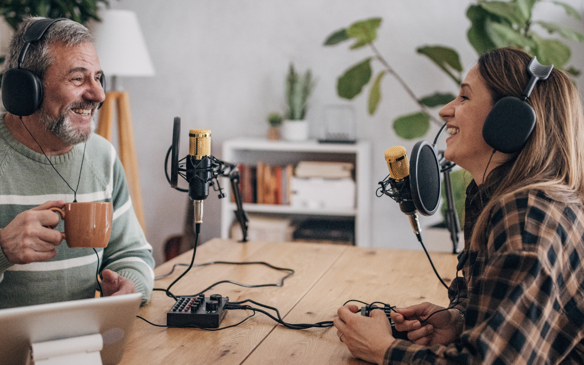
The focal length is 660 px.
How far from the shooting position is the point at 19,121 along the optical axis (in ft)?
4.93

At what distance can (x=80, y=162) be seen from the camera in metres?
1.57

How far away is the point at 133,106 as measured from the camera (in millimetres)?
4075

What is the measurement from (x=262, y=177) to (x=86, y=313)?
268 centimetres

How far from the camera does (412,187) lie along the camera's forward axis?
50.2 inches

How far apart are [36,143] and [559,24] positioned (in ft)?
9.00

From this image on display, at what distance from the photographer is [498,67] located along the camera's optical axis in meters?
1.26

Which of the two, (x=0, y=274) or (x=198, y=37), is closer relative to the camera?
(x=0, y=274)

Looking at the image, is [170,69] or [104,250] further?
[170,69]

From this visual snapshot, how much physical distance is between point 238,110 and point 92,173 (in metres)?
2.37

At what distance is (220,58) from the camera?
12.9ft

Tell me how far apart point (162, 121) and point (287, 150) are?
2.68ft

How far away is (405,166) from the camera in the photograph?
4.37 ft

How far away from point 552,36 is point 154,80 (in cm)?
225

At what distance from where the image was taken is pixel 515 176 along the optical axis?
3.87 feet

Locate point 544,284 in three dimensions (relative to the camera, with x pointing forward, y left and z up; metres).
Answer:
(0.99, -0.38, -0.15)

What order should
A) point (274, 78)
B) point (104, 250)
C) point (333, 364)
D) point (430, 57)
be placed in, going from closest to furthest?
point (333, 364)
point (104, 250)
point (430, 57)
point (274, 78)

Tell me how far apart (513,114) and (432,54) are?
212 centimetres

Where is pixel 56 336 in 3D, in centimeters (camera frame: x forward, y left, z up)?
(98, 36, -23)

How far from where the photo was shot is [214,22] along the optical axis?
3.91 meters

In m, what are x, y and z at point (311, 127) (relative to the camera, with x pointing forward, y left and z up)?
(3.86, -0.11, 0.32)

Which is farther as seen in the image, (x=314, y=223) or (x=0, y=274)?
(x=314, y=223)

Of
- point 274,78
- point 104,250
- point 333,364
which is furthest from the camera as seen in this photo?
point 274,78
